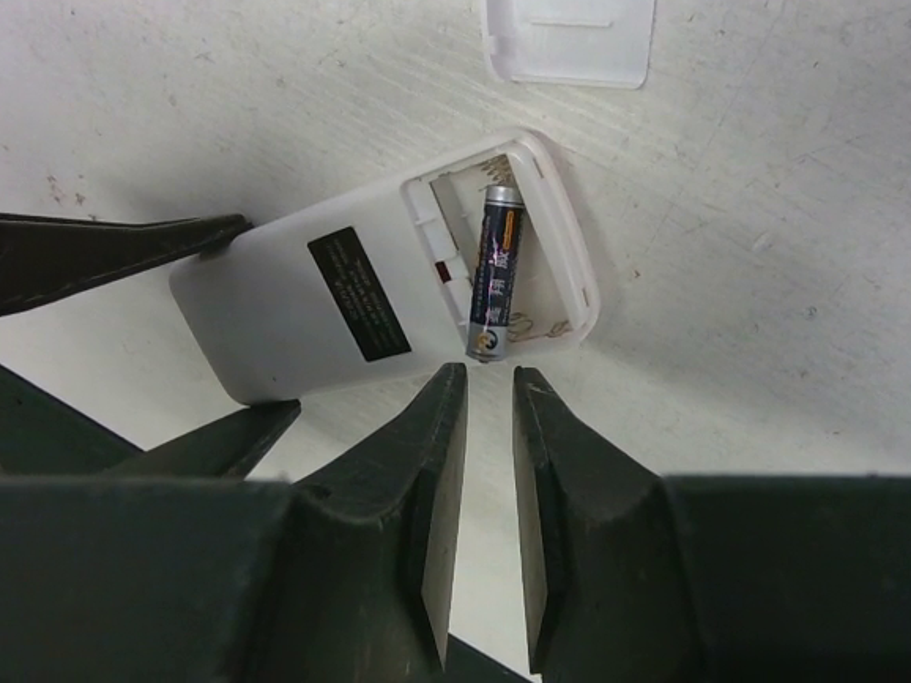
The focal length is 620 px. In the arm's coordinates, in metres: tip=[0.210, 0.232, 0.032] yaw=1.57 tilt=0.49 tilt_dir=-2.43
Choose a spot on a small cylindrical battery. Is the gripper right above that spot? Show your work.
Small cylindrical battery: at (505, 205)
Spot straight below the gripper: (506, 349)
Gap right in the image ≈ -0.002 m
Gap up in the image ≈ 0.037 m
Image right, in the arm's axes = (cos(yaw), sin(yaw)) = (cos(1.57), sin(1.57)) = (0.001, 1.000)
Image up, in the arm's axes = (-sin(yaw), cos(yaw)) = (-1.000, 0.001)
Move = gap right * image right + gap up * image up = -0.002 * (0.001, 1.000) + 0.037 * (-1.000, 0.001) = (-0.037, -0.002) m
Goal = tip + move = (0.210, 0.232) + (-0.037, -0.002) = (0.173, 0.230) m
Length of the move = sqrt((-0.037)^2 + (-0.002)^2) = 0.037 m
Lined up (within 0.02 m)? 0.037 >= 0.02, so no
